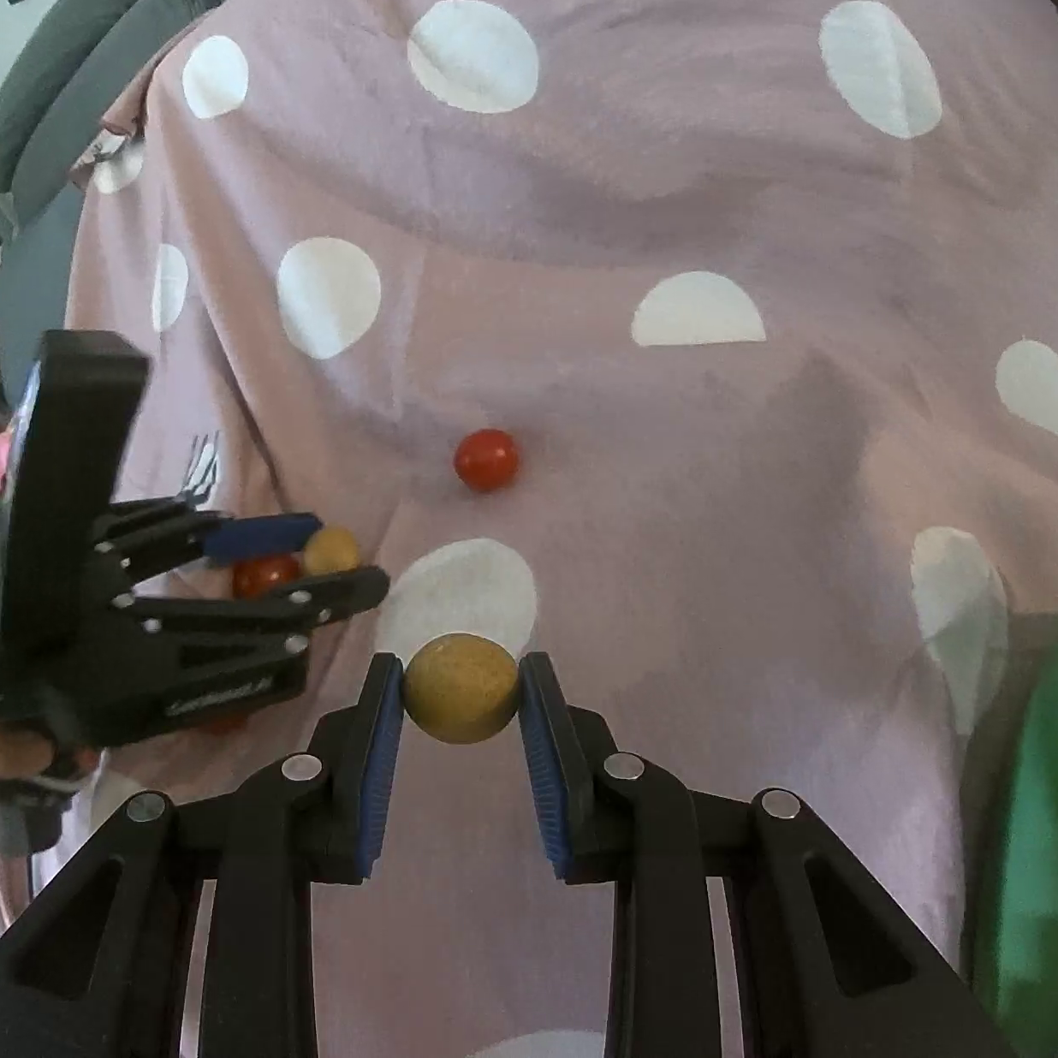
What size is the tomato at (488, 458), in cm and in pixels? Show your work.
Real span ≈ 2.9 cm
Edges: (456, 472), (516, 448)
Span in the image = √((516 - 456)² + (472 - 448)²) = 65 px
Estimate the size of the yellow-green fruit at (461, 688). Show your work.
Real span ≈ 2.5 cm
Edges: (405, 688), (518, 688)
Span in the image = 518 - 405 = 113 px
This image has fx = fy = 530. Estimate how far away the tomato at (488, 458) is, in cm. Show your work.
Distance = focal length × real span / span in the image = 530 × 2.9 / 65 = 23.6 cm
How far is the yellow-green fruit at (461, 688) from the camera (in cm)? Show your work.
Distance = focal length × real span / span in the image = 530 × 2.5 / 113 = 11.7 cm
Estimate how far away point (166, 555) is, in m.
0.192
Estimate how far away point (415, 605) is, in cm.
21.6
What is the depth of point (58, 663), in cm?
10.5
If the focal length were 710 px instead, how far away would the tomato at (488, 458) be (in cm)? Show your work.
Distance = focal length × real span / span in the image = 710 × 2.9 / 65 = 31.7 cm
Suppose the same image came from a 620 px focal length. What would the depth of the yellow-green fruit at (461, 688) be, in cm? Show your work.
Distance = focal length × real span / span in the image = 620 × 2.5 / 113 = 13.7 cm
